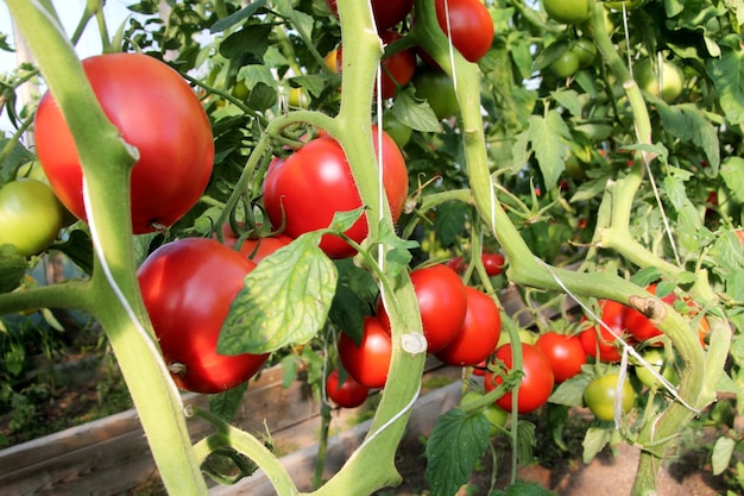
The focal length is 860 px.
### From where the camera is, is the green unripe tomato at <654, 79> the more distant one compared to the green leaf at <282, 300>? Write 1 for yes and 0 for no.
1

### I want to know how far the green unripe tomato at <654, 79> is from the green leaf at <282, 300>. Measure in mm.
I get 726 mm.

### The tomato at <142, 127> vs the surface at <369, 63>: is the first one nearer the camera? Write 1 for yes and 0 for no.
1

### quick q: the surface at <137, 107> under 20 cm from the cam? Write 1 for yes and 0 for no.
0

